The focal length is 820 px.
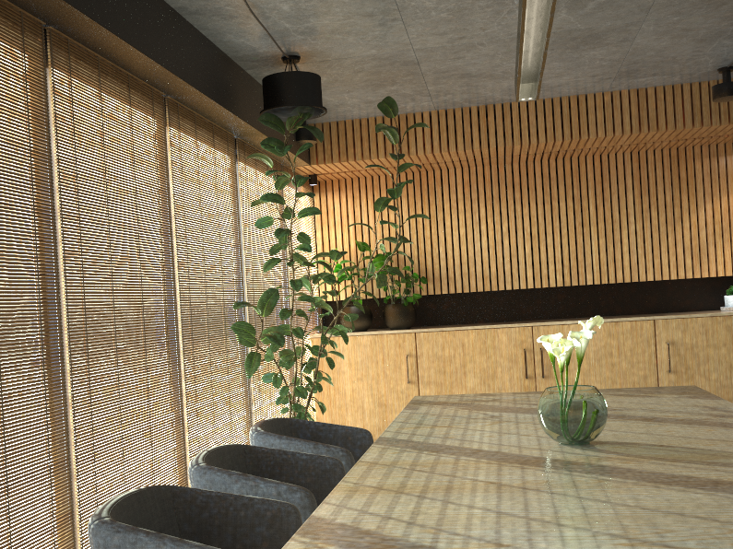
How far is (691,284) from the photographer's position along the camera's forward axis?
9207mm

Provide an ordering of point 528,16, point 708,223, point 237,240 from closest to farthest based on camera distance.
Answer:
point 528,16
point 237,240
point 708,223

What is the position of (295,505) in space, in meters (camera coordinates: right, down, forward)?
(-0.30, 0.97, 3.39)

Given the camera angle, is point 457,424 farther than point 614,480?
Yes

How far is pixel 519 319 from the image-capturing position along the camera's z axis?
31.2 feet

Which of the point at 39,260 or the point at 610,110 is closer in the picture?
the point at 39,260

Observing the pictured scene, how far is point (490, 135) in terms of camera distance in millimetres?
8271

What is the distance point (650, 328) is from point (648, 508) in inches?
252

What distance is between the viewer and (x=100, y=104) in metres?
4.56

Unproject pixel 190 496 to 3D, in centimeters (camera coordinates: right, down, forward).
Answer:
(-69, 87, 316)

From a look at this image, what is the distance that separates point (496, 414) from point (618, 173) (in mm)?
5385

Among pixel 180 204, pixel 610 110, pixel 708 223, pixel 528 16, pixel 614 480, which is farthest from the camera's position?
pixel 708 223

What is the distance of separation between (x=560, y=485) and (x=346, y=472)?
1.71m

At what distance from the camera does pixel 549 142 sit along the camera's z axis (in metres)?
8.19

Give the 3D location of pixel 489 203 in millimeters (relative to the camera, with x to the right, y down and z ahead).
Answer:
(1390, -808, 9386)

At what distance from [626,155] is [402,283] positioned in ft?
9.32

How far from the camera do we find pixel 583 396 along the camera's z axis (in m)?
3.44

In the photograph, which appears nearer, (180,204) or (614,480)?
(614,480)

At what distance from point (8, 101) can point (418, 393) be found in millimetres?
5993

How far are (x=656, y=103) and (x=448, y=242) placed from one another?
264 centimetres

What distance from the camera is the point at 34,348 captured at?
3.72m

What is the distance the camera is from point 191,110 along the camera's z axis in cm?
594

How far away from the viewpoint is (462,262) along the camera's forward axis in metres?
9.42
